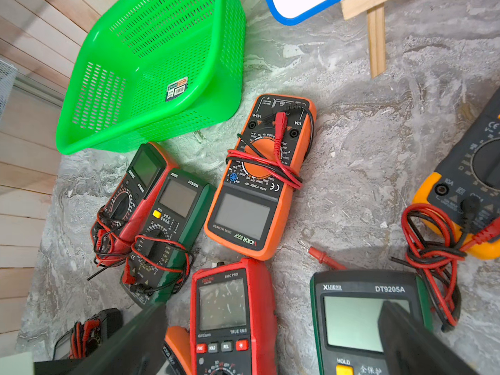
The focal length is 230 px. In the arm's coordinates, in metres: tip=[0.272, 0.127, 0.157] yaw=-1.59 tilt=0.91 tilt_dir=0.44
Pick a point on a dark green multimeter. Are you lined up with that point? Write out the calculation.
Dark green multimeter: pixel (348, 294)
Where the gripper would land if lowered straight down: (343, 293)
Offset right in the picture ≈ 0.004 m
Offset up in the picture ≈ 0.000 m
Picture right, in the arm's axes = (cos(yaw), sin(yaw)) = (cos(-1.59), sin(-1.59)) = (-0.019, -1.000)
Picture up, in the arm's axes = (-sin(yaw), cos(yaw)) = (1.000, -0.019)
Move = offset right × picture right + offset up × picture up = 0.004 × (-0.019, -1.000) + 0.000 × (1.000, -0.019) = (0.000, -0.004) m
Target = tip + move = (0.272, 0.127) + (0.000, -0.004) = (0.272, 0.123) m
Distance to move = √(0.000² + (-0.004)²) = 0.004 m
Lined up (within 0.02 m)? 0.004 < 0.02, so yes
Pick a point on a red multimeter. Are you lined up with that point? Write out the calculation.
Red multimeter: pixel (123, 215)
Where the gripper would land if lowered straight down: (343, 293)
Offset right in the picture ≈ -0.335 m
Offset up in the picture ≈ 0.090 m
Picture right, in the arm's axes = (cos(yaw), sin(yaw)) = (cos(-1.59), sin(-1.59)) = (-0.019, -1.000)
Picture up, in the arm's axes = (-sin(yaw), cos(yaw)) = (1.000, -0.019)
Move = offset right × picture right + offset up × picture up = -0.335 × (-0.019, -1.000) + 0.090 × (1.000, -0.019) = (0.096, 0.333) m
Target = tip + move = (0.272, 0.127) + (0.096, 0.333) = (0.368, 0.460) m
Distance to move = √(0.096² + 0.333²) = 0.347 m
Lined up (within 0.02 m)? 0.347 ≥ 0.02, so no
